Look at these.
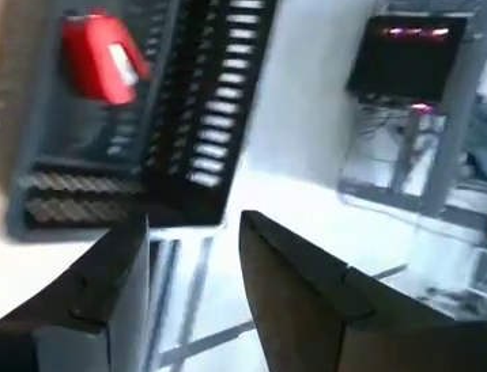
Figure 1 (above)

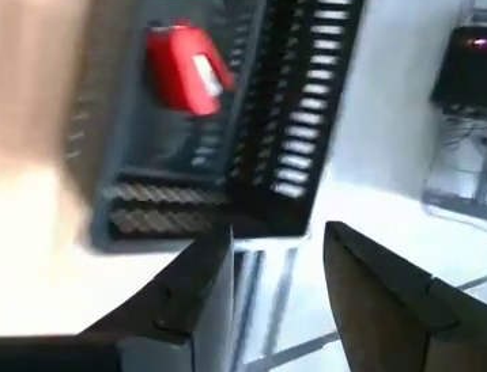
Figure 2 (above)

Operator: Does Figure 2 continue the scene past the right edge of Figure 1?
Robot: no
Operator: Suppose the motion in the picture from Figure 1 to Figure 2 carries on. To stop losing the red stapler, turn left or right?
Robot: right
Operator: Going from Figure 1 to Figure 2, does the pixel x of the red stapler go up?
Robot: yes
